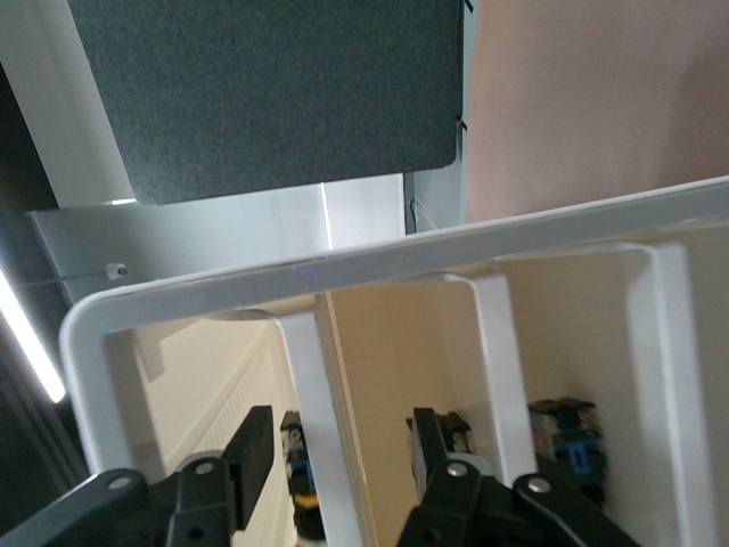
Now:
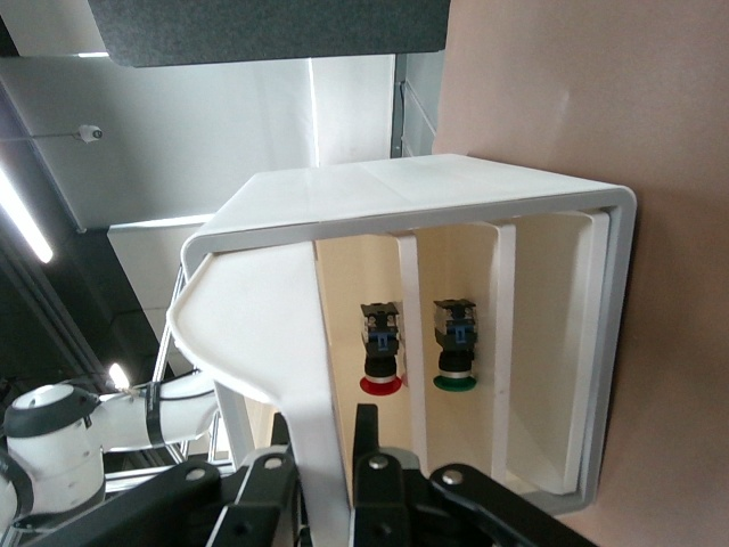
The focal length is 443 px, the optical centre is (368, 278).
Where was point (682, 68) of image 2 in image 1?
out of view
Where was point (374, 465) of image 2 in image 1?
on the gripper
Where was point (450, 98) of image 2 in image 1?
[479, 168]
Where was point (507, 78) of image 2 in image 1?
[558, 113]
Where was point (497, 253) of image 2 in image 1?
[651, 299]
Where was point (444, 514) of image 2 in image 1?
on the gripper
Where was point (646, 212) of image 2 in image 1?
out of view
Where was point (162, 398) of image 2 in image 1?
out of view
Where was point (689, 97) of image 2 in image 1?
out of view
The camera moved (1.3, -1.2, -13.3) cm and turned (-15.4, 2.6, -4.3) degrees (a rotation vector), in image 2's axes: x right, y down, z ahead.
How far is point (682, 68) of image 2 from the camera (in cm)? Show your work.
Same point in image 1: out of view, so can't triangulate
Estimated depth ≈ 25.3 cm
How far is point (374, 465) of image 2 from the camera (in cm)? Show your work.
Same point in image 1: it moves with the camera, so can't triangulate
Estimated depth ≈ 11.8 cm
